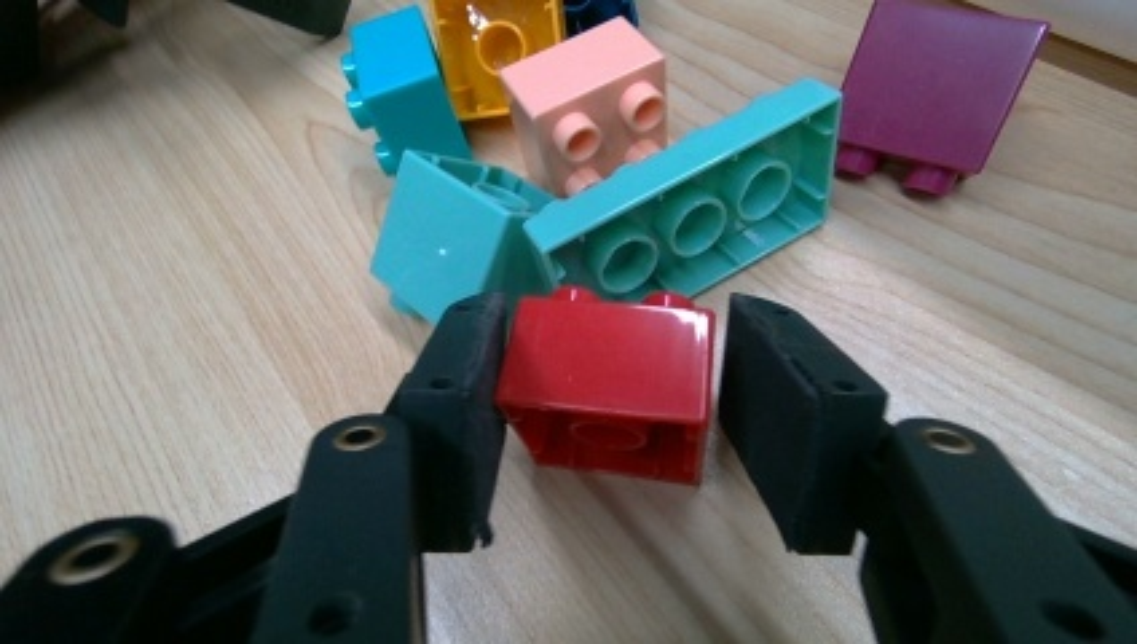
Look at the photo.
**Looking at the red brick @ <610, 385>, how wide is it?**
3.0 cm

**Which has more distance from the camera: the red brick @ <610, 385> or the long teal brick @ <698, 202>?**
The long teal brick

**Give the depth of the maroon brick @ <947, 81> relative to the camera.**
11.6 cm

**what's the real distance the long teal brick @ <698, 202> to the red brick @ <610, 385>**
4.7 cm

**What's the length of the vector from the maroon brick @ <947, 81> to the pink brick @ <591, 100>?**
7.2 cm

